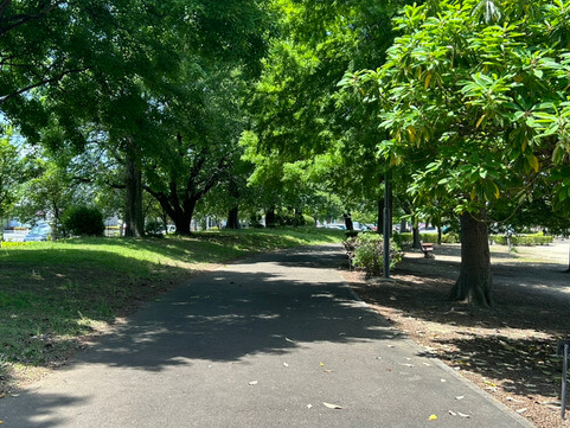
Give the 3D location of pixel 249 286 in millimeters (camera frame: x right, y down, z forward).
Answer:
(-926, 1851, 13544)

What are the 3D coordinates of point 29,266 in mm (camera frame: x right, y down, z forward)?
(-5822, 1188, 11595)

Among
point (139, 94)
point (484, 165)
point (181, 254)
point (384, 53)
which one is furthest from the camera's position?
point (181, 254)

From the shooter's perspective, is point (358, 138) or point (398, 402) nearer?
point (398, 402)

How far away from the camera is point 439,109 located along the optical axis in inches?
211

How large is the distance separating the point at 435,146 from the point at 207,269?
1288 cm

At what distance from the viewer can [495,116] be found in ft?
14.8

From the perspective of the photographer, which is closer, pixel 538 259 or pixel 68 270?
pixel 68 270

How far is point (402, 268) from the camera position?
65.9 ft

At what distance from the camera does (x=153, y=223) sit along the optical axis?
33596 mm

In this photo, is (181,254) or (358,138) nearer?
(358,138)

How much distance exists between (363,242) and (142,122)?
8.39 metres

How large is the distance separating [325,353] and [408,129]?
125 inches

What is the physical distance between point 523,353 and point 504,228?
16777 mm

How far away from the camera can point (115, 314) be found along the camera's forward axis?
9170 millimetres

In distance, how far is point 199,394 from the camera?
5.09 m

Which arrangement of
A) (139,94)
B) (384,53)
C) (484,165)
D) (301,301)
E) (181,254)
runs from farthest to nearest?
(181,254), (139,94), (301,301), (384,53), (484,165)

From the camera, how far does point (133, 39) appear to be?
489 inches

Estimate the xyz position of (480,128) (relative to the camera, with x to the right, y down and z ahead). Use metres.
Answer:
(1.99, -0.88, 5.60)

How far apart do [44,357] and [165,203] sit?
22.6 metres

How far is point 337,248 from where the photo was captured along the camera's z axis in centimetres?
3494

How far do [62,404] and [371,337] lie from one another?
4.76 metres

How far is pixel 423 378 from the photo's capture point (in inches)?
237
